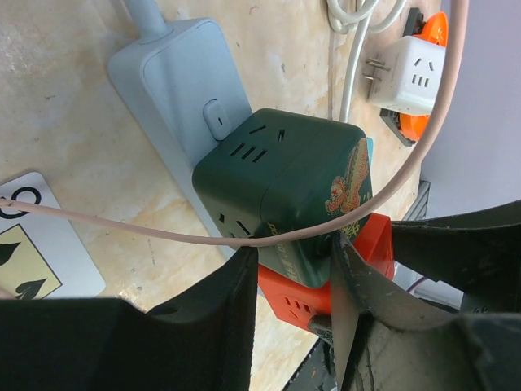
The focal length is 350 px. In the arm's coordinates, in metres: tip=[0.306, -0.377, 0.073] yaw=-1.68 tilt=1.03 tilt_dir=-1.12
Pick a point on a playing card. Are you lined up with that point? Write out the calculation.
Playing card: at (13, 248)
Spot straight below the gripper: (190, 203)
Gap right in the image ≈ -0.075 m
Gap up in the image ≈ 0.009 m (measured parallel to the ground, though from here the point appears below the landing spot)
Image right, in the arm's axes = (cos(yaw), sin(yaw)) = (cos(-1.68), sin(-1.68)) = (-0.109, -0.994)
Image up, in the arm's axes = (-sin(yaw), cos(yaw)) = (0.994, -0.109)
Move = gap right × image right + gap up × image up = -0.075 × (-0.109, -0.994) + 0.009 × (0.994, -0.109) = (0.017, 0.074) m
Goal = tip + move = (0.306, -0.377) + (0.017, 0.074) = (0.323, -0.303) m
Length of the move = √(0.017² + 0.074²) = 0.076 m
Lined up (within 0.02 m)? 0.076 ≥ 0.02, so no
